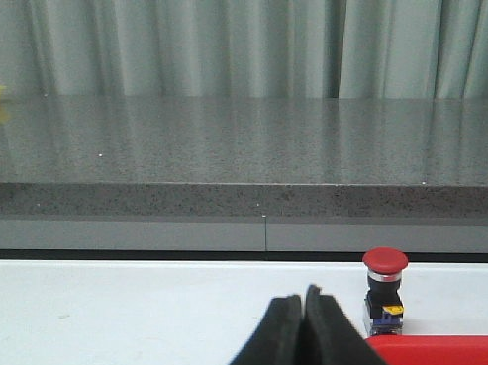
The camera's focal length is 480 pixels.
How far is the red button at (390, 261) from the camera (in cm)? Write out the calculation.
Real span ≈ 3.8 cm
Edges: (363, 261), (408, 261)
Apparent span = 408 - 363 = 45 px
Depth = focal length * real span / apparent span = 480 * 3.8 / 45 = 40.5 cm
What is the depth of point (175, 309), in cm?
48.4
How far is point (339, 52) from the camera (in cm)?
106.0
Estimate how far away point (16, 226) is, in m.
0.572
